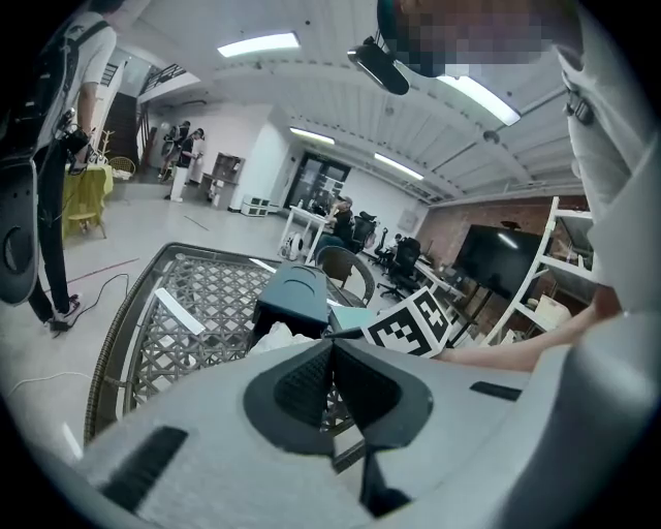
At what distance from the camera does the box at (300, 294) appear? (Unit: metres) Round it.
approximately 0.4 m

Say which is nearer to the lens: the spot at pixel (226, 192) or the spot at pixel (387, 339).
the spot at pixel (387, 339)

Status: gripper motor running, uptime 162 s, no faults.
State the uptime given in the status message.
The uptime is 162 s.

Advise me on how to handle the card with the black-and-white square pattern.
Hold it by its edges so the printed pattern stays uncovered and doesn't get bent.

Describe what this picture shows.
A fisheye view over a gripper shows a woven-look table with a dark container on it, a person holding a black-and-white patterned card, and a large bright room with other people, chairs, shelves and a big screen.

Checking: how far is the spot at pixel (450, 176) from my camera right now? (Unit: metres) Round it.
approximately 2.8 m

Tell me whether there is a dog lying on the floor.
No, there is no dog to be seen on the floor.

